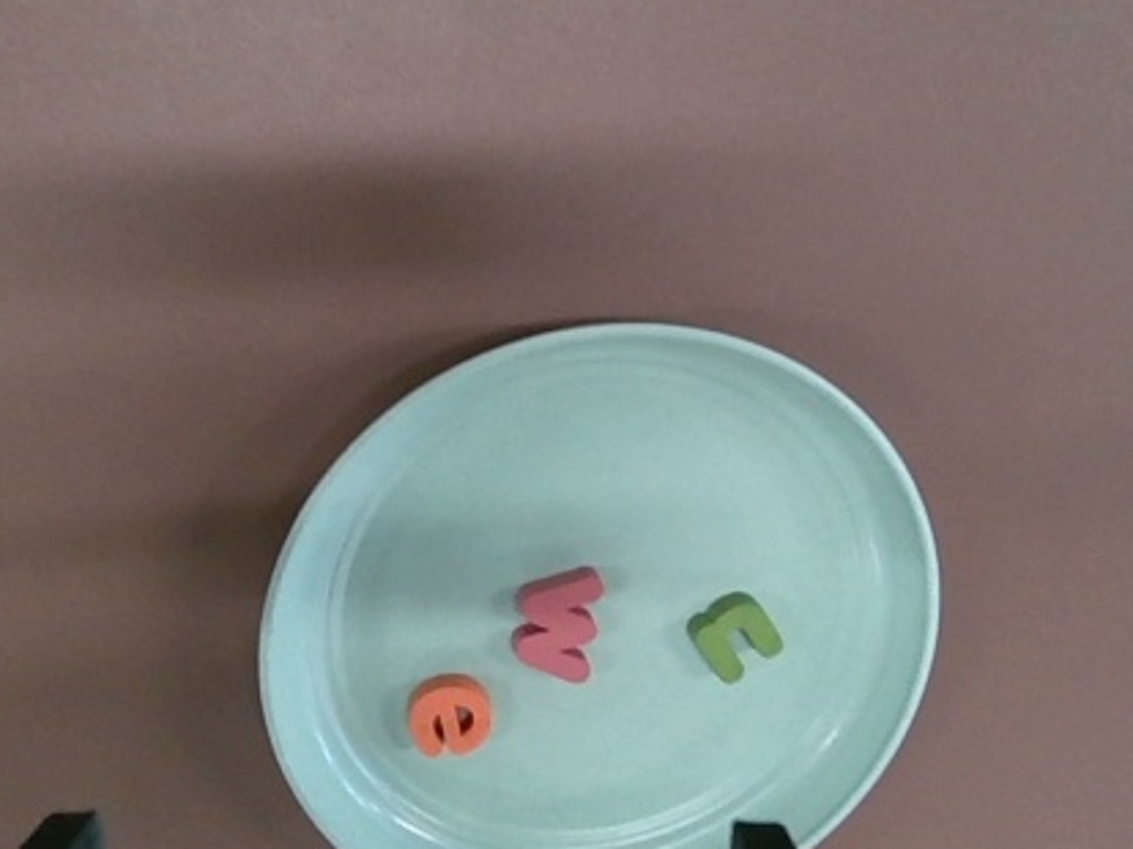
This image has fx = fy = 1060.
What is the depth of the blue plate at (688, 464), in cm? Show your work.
Actual span ≈ 19.7 cm
Edge pixels: (304, 807), (889, 447)
Span in pixels = √((889 − 304)² + (807 − 447)²) = 687 px
Depth = focal length × actual span / span in pixels = 1060 × 19.7 / 687 = 30.4 cm
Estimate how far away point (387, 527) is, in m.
0.305
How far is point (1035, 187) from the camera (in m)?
0.300
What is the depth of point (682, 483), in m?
0.313
